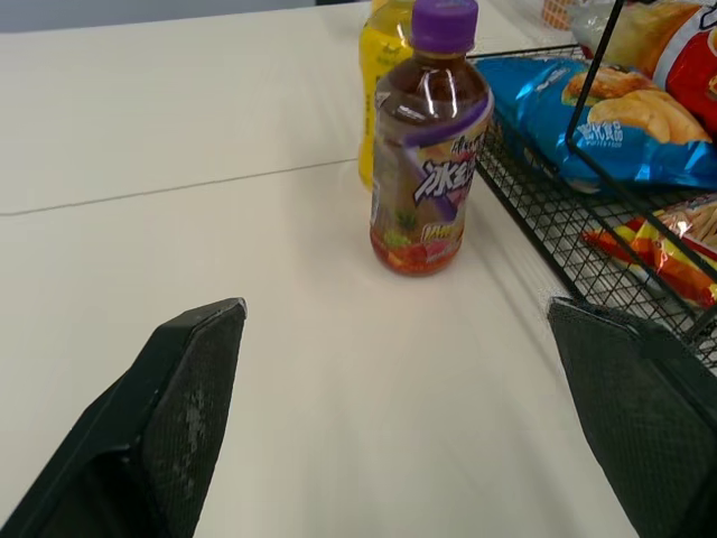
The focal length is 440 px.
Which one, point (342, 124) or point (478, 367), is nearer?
point (478, 367)

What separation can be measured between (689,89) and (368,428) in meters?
0.30

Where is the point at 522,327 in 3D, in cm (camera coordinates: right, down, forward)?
(9.4, 3.4, 25.8)

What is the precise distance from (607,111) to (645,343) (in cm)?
23.4

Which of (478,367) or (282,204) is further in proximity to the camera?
(282,204)

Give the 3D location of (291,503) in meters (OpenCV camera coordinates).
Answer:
(-0.032, 0.105, 0.195)

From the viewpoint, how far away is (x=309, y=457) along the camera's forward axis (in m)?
0.21

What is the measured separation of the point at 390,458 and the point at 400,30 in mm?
233

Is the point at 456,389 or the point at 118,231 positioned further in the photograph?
the point at 118,231

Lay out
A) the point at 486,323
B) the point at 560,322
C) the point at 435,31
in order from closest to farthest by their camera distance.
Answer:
the point at 560,322
the point at 435,31
the point at 486,323

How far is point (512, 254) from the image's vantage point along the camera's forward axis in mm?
297

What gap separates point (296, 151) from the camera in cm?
37.9

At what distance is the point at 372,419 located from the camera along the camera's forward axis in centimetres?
22.1

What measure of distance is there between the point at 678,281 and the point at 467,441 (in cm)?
14.5

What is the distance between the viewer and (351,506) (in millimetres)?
195

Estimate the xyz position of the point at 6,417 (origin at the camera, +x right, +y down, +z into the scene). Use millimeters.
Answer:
(-183, 76, 222)

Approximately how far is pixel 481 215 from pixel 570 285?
0.08 meters

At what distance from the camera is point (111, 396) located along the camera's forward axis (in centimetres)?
6.3

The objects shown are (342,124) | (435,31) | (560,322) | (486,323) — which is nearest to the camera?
(560,322)

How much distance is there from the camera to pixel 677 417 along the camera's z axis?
6.3 cm

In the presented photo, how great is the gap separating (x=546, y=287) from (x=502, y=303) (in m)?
0.03

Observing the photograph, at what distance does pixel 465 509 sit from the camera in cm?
19.4

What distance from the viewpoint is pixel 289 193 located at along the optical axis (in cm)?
34.0
